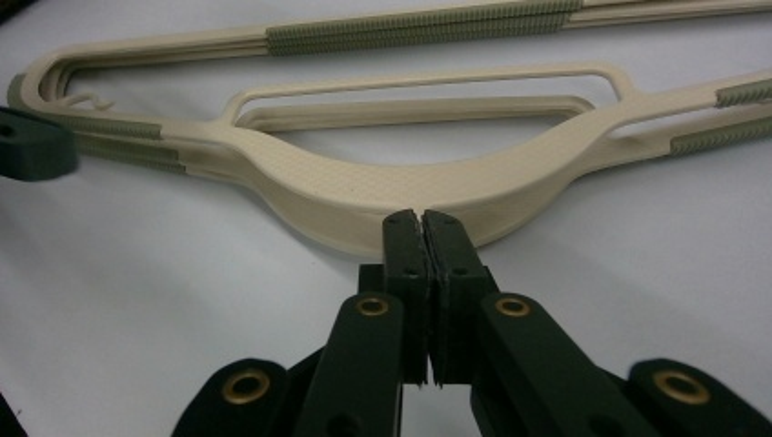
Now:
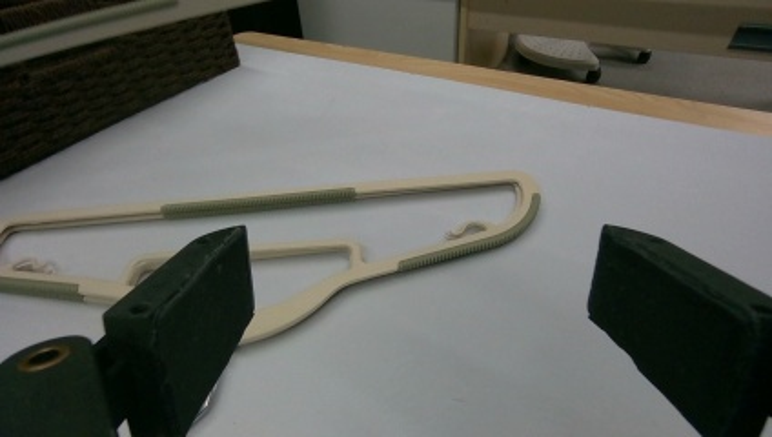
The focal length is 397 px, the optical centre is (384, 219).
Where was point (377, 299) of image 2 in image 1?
[641, 197]
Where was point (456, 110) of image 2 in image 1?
out of view
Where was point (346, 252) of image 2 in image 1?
[567, 113]
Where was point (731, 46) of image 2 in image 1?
out of view
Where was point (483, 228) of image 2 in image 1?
out of view
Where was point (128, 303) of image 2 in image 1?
on the gripper
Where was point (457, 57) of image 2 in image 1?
out of view
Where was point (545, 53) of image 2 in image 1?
out of view
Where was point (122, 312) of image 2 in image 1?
on the gripper
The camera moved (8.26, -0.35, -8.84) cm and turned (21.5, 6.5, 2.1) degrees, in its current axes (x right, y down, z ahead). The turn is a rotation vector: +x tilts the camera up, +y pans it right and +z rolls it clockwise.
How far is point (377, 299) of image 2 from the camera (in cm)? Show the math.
Match in image 1: (641, 197)
Lens distortion: small
With the camera's turn undone = (641, 197) rotated by (-21.5, -6.5, -2.1) degrees = (593, 338)
Shift in x = 593 - 377 = 216 px
Pixels from centre = 593 - 384 = 209 px
Depth = (focal length * move right - pixels from centre * move ahead) / shift = (397 * 8.26 - 209 * (-8.84)) / 216 = (3279.22 - (-1847.56)) / 216 = 5126.78 / 216 = 23.7 cm
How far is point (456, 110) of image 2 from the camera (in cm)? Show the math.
Match in image 1: out of view, so can't triangulate
Depth ≈ 39.6 cm
